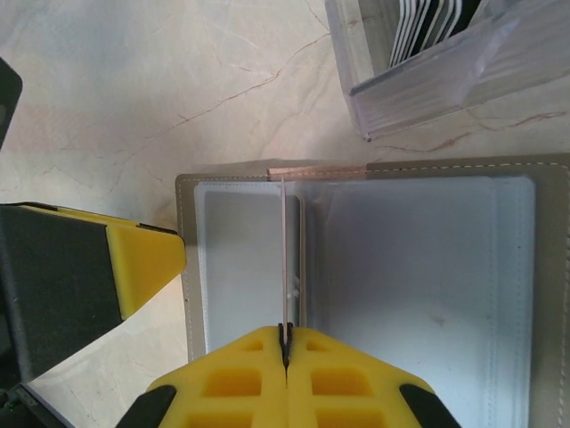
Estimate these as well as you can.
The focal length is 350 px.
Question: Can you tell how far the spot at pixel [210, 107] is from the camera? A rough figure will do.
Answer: Around 17 centimeters

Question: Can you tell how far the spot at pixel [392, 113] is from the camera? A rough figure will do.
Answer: Around 12 centimeters

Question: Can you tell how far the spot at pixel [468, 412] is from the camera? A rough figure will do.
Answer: Around 11 centimeters

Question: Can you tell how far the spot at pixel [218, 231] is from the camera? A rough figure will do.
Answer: Around 17 centimeters

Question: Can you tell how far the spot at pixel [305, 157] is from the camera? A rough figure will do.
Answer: Around 14 centimeters

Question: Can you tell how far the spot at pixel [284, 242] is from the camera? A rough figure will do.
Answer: Around 14 centimeters

